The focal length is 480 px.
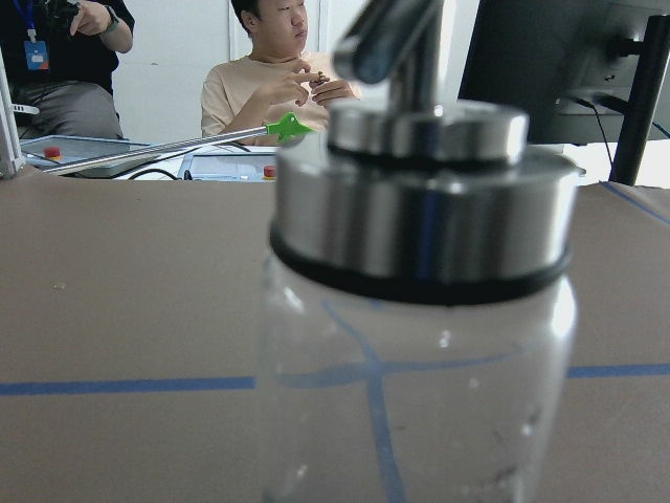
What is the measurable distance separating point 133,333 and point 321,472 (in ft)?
0.534

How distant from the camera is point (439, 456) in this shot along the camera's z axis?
23.2cm

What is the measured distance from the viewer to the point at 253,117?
1209 mm

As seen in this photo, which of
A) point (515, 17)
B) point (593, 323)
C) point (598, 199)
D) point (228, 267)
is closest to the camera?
point (593, 323)

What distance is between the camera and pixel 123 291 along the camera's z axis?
1.194 feet

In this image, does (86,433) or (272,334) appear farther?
(272,334)

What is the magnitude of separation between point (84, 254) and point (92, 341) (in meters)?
0.140

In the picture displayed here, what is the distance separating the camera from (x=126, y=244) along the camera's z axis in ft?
1.446

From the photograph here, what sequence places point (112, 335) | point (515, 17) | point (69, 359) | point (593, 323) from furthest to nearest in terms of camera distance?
point (515, 17)
point (593, 323)
point (112, 335)
point (69, 359)

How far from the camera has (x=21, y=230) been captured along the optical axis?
45.7 centimetres

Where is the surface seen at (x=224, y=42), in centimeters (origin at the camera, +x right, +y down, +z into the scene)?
(-52.7, -97.8, 228.2)

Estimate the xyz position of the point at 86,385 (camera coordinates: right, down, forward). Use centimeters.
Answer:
(-13.9, 7.5, 26.9)

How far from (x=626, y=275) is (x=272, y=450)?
36.3 centimetres

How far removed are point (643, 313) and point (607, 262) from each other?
0.317ft

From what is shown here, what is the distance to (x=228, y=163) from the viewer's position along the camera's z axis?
3.268 ft

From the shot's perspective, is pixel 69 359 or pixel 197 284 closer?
pixel 69 359

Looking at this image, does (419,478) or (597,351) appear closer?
(419,478)

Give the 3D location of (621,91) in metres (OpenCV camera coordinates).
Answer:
(0.477, -0.265, 0.809)

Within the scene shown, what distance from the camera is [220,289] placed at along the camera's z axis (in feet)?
1.224

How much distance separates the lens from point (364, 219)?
28.3cm

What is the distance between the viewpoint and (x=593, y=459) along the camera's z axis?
0.238 m

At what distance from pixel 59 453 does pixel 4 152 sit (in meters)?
0.474

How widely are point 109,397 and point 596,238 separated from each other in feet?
1.580
